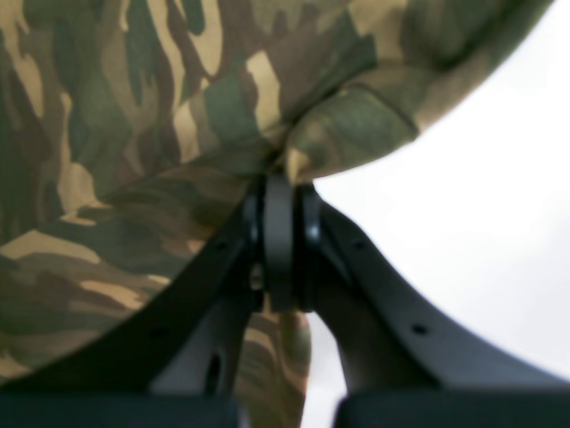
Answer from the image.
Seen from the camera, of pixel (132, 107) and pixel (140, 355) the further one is pixel (132, 107).
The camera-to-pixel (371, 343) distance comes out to 6.5 centimetres.
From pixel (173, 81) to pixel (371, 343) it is 12.9 centimetres.
